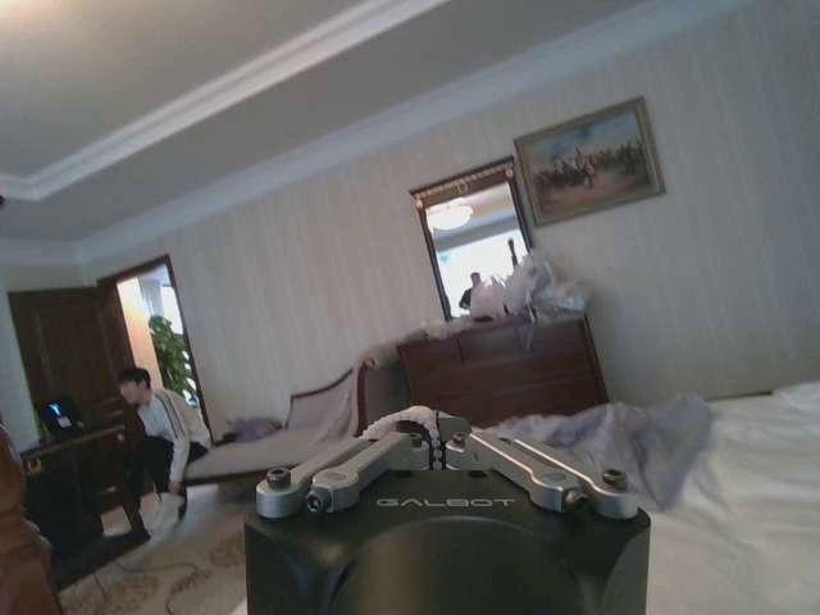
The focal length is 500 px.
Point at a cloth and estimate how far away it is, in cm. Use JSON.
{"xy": [169, 419], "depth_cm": 356.6}
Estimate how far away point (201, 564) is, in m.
2.67
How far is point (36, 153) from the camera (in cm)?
317.8
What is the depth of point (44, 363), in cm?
410.5
